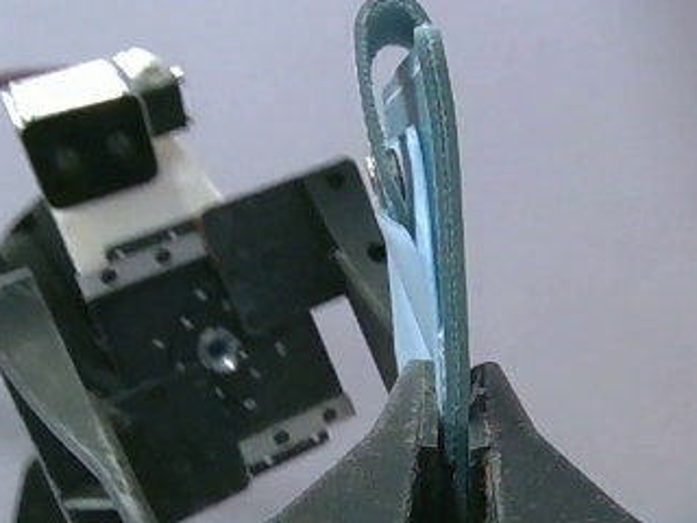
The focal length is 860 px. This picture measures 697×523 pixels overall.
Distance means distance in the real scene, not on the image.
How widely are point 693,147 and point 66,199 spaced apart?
0.565 metres

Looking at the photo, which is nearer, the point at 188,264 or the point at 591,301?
the point at 188,264

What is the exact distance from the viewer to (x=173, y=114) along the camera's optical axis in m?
0.319

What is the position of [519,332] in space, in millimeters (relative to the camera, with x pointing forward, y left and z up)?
(729, -148, -61)

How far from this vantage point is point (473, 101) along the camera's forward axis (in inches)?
27.48

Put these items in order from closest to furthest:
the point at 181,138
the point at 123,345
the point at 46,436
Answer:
the point at 46,436 < the point at 123,345 < the point at 181,138

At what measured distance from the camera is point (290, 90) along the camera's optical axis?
68.9cm

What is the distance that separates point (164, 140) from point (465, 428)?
0.799 ft

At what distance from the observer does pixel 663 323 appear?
2.400 feet

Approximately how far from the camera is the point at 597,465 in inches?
29.49

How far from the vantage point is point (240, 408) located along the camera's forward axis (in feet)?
1.043

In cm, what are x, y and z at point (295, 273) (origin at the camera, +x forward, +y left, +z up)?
(32.0, 1.9, -0.5)

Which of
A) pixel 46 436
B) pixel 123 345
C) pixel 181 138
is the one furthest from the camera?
pixel 181 138

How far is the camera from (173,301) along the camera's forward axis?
12.51 inches

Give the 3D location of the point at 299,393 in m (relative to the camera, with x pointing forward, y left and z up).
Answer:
(0.324, 0.018, -0.049)

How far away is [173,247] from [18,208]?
41.9 centimetres

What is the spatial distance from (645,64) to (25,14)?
0.488 metres

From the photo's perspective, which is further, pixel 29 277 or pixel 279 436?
pixel 279 436

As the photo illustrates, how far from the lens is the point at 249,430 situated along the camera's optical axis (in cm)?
31.7

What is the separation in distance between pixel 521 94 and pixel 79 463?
1.681 ft

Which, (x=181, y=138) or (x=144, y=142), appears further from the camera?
(x=181, y=138)

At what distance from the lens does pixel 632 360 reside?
28.96 inches

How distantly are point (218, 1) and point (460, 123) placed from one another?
20.9 cm
